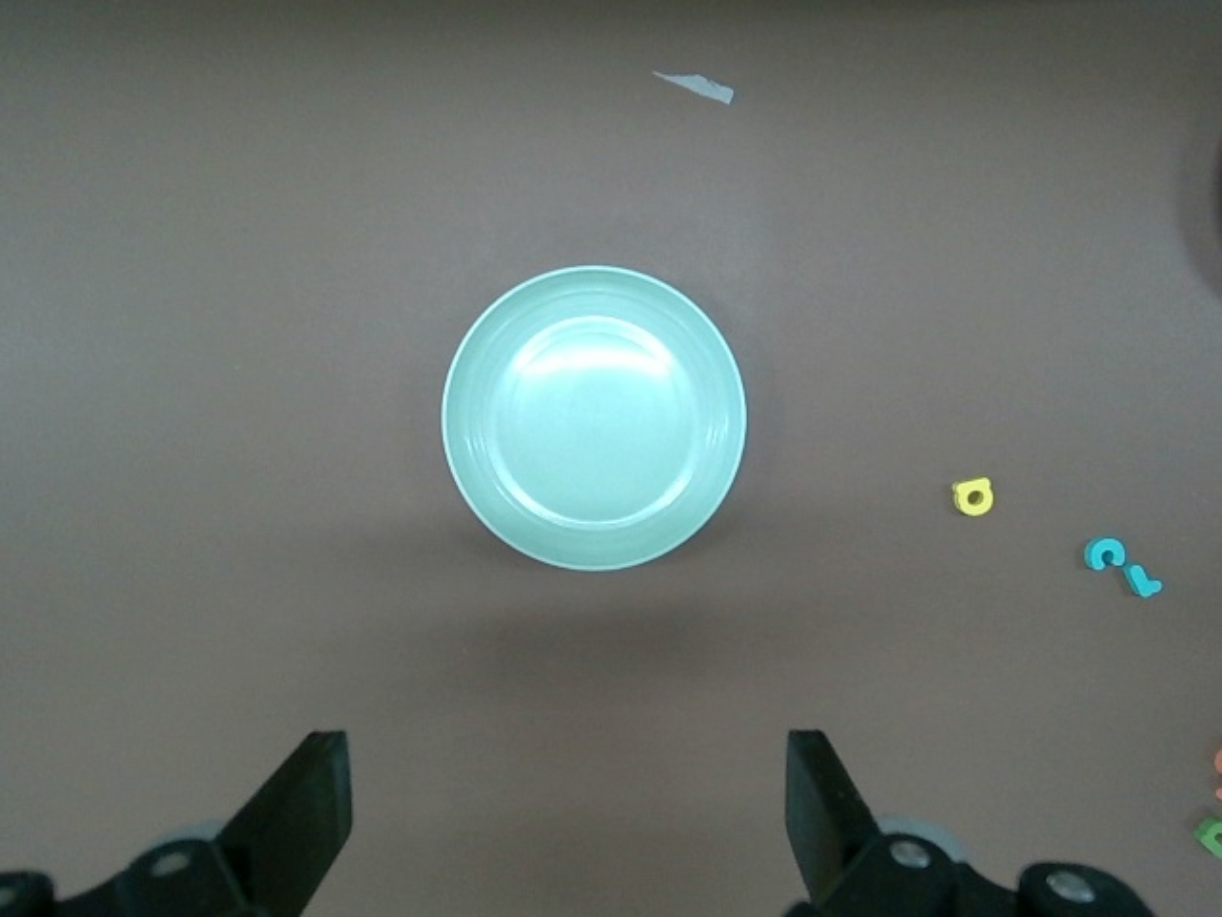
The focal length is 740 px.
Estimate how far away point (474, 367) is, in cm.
48.4
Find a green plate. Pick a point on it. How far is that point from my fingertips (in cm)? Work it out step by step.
Where the fingertips would meet: pixel (570, 746), depth ~ 16.4 cm
Green plate: pixel (596, 405), depth ~ 50.0 cm
Forward = object depth - fingertip depth = 50.0 - 16.4 = 33.6 cm
Right of the fingertips ~ -0.3 cm
Down from the fingertips ~ -10.3 cm
Distance = sqrt(forward**2 + right**2 + down**2) = sqrt(33.6**2 + (-0.3)**2 + (-10.3)**2) = 35.1 cm
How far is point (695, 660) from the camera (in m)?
0.522
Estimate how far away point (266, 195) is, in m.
0.489
